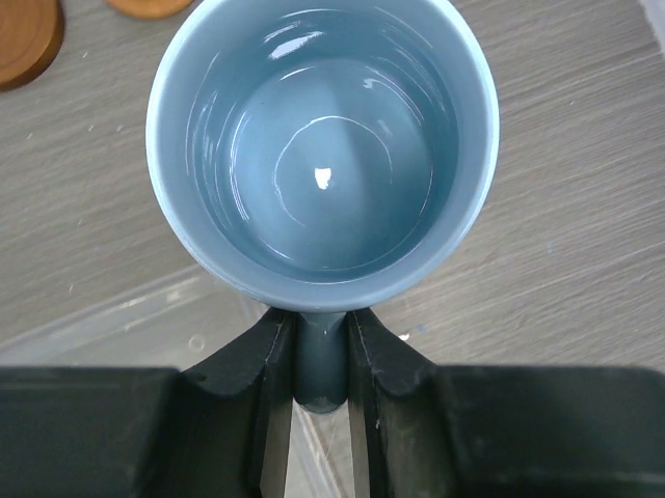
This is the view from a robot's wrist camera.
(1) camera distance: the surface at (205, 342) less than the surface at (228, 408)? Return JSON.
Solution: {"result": false}
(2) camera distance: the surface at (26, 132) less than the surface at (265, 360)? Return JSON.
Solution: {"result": false}
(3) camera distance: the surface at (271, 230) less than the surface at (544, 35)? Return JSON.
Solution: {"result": true}
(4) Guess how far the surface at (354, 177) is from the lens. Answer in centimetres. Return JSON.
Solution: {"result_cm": 14.1}
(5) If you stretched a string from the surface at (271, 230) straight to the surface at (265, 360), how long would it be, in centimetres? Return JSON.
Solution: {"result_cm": 6.6}
